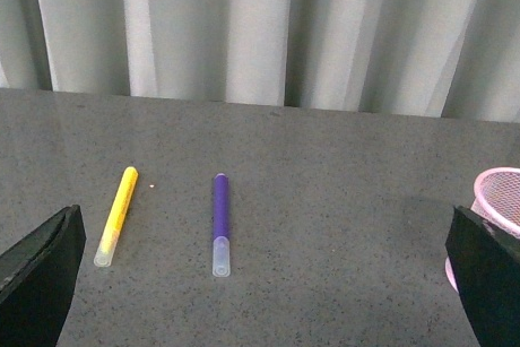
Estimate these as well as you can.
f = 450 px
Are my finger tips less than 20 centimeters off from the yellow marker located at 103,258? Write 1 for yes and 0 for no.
0

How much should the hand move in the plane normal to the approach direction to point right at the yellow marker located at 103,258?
left: 11.4 centimeters; down: 23.5 centimeters

